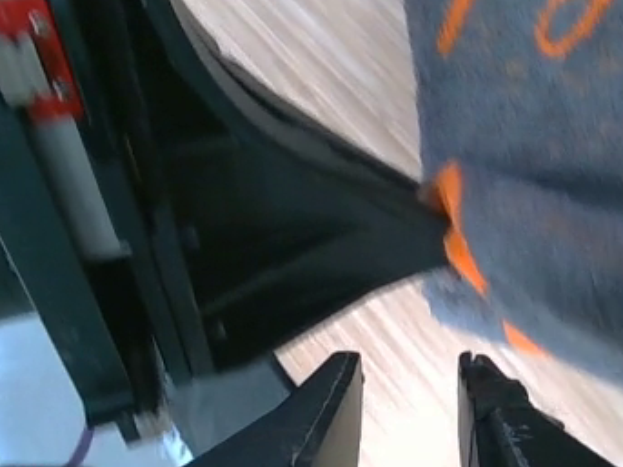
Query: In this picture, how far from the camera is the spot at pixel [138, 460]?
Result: 464 mm, roughly.
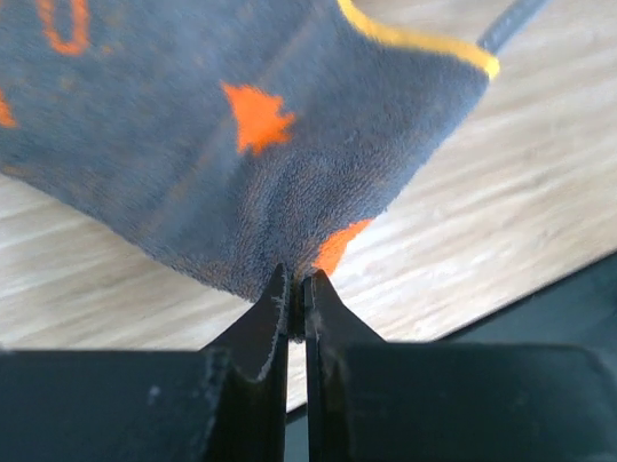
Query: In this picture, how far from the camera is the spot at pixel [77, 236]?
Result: 173 mm, roughly.
